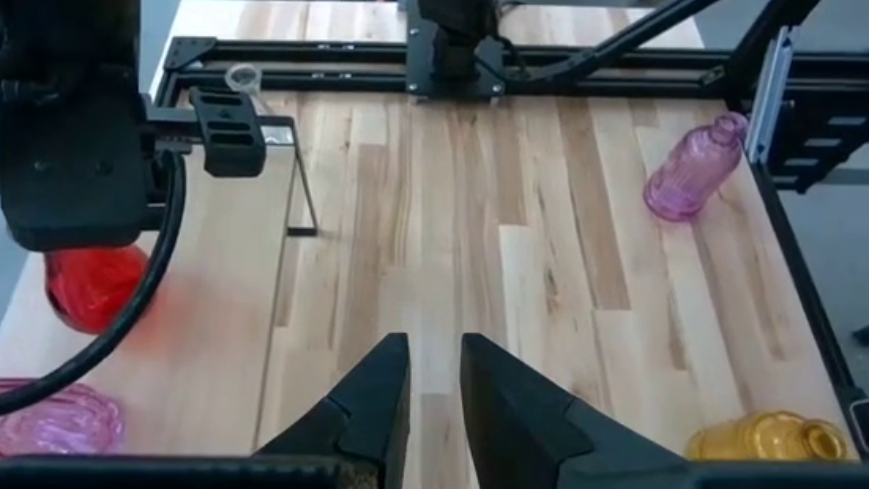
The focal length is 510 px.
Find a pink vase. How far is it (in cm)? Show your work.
Location: (704, 158)
Opposite edges: (657, 213), (740, 116)
Size in pixels = √((740 - 657)² + (213 - 116)²) = 128 px
True size ≈ 13.0 cm
Distance from the camera = focal length × true size / size in pixels = 510 × 13.0 / 128 = 51.8 cm
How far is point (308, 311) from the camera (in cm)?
53.3
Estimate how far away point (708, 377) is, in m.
0.501
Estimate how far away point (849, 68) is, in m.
0.683
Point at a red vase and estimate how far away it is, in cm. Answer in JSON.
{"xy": [95, 273], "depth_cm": 32.4}
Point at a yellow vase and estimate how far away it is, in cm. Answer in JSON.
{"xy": [778, 436], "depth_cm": 37.6}
